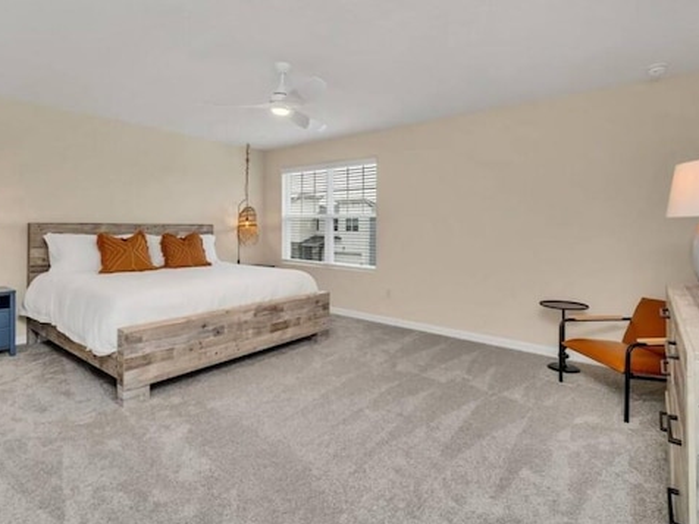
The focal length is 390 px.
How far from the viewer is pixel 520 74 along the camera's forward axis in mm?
2950

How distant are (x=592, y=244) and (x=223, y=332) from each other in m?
3.18

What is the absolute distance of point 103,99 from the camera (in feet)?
12.2

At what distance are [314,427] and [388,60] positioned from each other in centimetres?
249

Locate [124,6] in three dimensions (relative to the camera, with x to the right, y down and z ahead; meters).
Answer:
(-1.23, -1.41, 2.12)

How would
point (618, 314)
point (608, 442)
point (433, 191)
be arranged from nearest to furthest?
point (608, 442), point (618, 314), point (433, 191)

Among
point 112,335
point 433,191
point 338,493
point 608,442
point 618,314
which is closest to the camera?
point 338,493

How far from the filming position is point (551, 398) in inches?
108

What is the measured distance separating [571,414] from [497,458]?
0.80 m

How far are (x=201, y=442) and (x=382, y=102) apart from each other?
121 inches

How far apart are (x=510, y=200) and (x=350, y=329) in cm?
221

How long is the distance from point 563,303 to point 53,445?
3.54m

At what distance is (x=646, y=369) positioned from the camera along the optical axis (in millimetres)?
2367

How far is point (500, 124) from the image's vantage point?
378cm

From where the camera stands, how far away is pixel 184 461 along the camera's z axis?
2023 mm

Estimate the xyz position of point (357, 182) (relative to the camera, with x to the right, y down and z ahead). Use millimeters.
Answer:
(114, -1049, 5096)

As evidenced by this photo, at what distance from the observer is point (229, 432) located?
7.54 ft

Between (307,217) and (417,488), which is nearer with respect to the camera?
(417,488)

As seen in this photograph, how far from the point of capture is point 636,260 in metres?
3.17

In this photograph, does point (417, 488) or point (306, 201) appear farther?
point (306, 201)

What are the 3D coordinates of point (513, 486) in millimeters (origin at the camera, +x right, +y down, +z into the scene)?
(748, 1016, 1829)

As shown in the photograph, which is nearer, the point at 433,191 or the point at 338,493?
the point at 338,493

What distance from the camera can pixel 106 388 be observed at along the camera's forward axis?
9.55 ft
